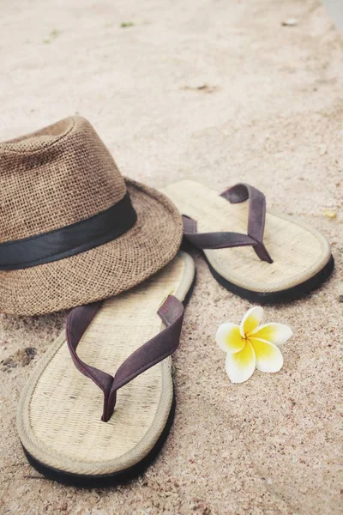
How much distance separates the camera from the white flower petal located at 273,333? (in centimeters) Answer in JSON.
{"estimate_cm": 49.4}

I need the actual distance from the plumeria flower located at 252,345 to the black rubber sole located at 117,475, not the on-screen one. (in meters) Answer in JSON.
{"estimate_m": 0.142}

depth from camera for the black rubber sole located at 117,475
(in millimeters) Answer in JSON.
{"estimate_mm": 426}

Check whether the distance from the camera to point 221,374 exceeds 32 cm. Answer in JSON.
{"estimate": true}

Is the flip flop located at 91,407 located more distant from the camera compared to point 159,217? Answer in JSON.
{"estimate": false}

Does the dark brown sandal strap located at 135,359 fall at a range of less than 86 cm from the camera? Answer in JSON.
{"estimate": true}

